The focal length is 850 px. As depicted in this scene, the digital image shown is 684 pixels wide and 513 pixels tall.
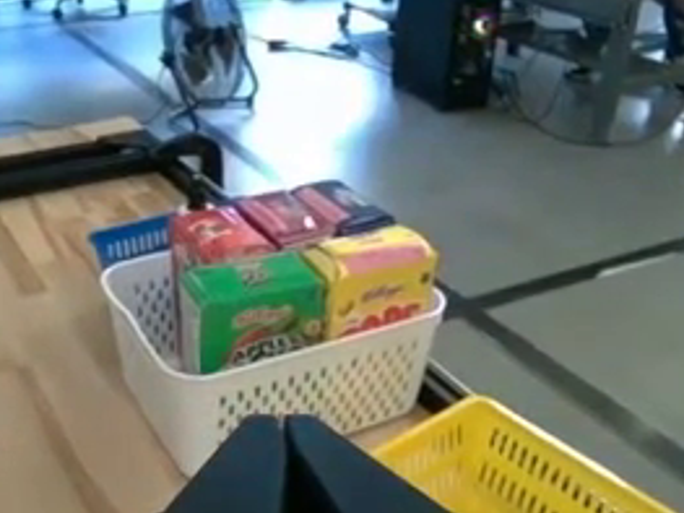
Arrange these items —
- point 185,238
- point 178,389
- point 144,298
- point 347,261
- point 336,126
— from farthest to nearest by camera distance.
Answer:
point 336,126 → point 144,298 → point 185,238 → point 347,261 → point 178,389

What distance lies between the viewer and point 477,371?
2084mm

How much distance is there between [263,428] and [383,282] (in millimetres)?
405

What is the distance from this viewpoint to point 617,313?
93.20 inches

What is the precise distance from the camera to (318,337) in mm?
498

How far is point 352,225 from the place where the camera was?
0.54m

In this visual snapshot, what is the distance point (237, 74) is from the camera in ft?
11.67

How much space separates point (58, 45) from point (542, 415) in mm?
3241

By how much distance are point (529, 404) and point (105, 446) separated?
157.2cm

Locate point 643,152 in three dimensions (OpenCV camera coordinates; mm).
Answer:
(1106, -381, 3399)

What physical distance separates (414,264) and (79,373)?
0.26 m

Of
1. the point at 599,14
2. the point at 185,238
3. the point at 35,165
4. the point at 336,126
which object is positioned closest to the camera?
the point at 185,238

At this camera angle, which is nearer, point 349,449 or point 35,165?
point 349,449

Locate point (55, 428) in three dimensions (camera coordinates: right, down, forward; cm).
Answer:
(-18.9, 11.3, 53.6)

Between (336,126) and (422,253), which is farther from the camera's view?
(336,126)

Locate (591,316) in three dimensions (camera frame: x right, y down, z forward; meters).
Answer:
(0.644, 0.161, 2.344)

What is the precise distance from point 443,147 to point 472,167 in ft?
0.69

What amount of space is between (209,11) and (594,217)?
1713 mm

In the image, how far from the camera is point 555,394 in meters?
2.02

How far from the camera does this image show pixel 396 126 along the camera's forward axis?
354.4 cm

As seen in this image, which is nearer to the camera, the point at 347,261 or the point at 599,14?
the point at 347,261

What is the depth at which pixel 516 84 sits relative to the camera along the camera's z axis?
377.2 cm

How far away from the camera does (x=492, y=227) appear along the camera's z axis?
277.5 cm
